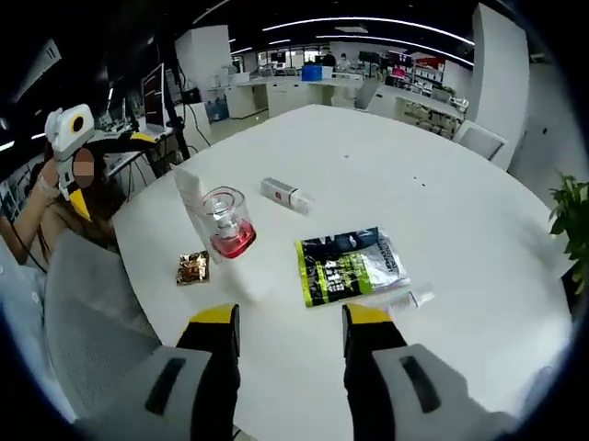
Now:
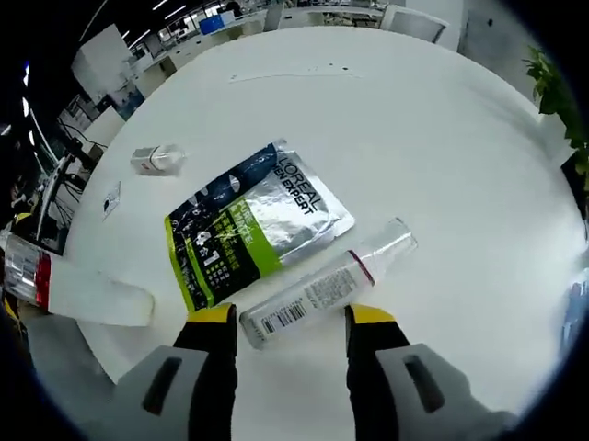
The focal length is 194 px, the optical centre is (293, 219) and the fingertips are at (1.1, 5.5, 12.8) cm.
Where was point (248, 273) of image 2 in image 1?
[354, 291]
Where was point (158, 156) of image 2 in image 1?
[299, 197]
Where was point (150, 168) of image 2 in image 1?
[282, 199]
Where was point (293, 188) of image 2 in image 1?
[385, 256]
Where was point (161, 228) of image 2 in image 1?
[291, 246]
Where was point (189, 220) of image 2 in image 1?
[318, 250]
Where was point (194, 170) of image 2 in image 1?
[318, 218]
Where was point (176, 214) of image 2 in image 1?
[308, 242]
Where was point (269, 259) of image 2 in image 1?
[368, 287]
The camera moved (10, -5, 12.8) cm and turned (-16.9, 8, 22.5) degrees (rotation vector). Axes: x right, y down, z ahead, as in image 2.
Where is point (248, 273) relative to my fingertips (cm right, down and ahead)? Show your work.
In image 1: (354, 291)
Lens distortion: too large to triangulate
Estimated depth ≈ 13.9 cm
Right of the camera ≈ -3.4 cm
Down from the camera ≈ 4.0 cm
Offset = (right, down, depth) − fingertips = (-3.4, 4.0, 13.9) − (1.1, 5.5, 12.8) = (-4.5, -1.5, 1.1) cm
If I closed now, would that point be between the fingertips? maybe
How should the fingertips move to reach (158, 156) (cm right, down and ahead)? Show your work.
In image 1: (299, 197)
Lens distortion: too large to triangulate
Estimated depth ≈ 19.9 cm
Right of the camera ≈ -17.5 cm
Down from the camera ≈ -8.2 cm
Offset = (right, down, depth) − fingertips = (-17.5, -8.2, 19.9) − (1.1, 5.5, 12.8) = (-18.6, -13.7, 7.1) cm
If I closed now, would that point be between the fingertips? no
